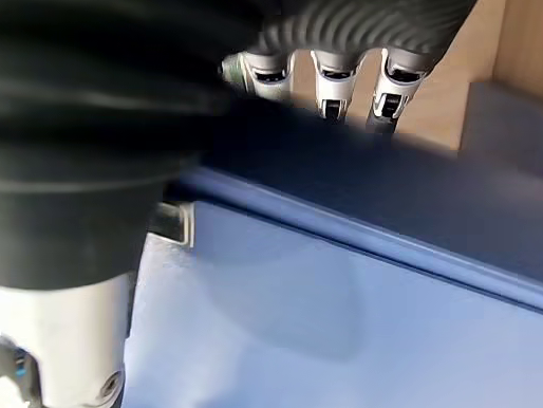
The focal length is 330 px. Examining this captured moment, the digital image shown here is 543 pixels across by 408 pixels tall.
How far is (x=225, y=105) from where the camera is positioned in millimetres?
76

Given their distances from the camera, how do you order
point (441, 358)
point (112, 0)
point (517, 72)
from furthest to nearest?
1. point (517, 72)
2. point (441, 358)
3. point (112, 0)

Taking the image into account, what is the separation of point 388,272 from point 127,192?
0.220 ft

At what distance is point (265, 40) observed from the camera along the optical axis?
0.074 meters

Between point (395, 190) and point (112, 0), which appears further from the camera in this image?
point (395, 190)

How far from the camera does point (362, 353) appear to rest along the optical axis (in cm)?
10.9

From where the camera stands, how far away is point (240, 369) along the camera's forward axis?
13.3cm

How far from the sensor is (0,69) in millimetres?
46

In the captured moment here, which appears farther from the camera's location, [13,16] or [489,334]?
[489,334]

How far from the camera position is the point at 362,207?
0.086 m

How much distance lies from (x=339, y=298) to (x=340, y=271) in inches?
0.44

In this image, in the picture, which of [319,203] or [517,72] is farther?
[517,72]

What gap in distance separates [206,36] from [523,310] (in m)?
0.101

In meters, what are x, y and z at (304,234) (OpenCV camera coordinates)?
(0.008, 0.008, 0.084)

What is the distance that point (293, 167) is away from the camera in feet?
0.290

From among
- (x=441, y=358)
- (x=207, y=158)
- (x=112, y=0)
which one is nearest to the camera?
(x=112, y=0)

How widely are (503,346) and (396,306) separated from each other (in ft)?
0.109

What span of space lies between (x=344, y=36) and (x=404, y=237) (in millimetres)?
50

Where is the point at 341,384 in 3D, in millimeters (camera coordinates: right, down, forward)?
(26, 68, 124)

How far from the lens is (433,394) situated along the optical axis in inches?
4.71

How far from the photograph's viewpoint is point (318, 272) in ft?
0.298

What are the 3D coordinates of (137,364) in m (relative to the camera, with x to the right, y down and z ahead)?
(-0.060, 0.072, 0.146)

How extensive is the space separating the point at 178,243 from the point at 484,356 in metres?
0.098
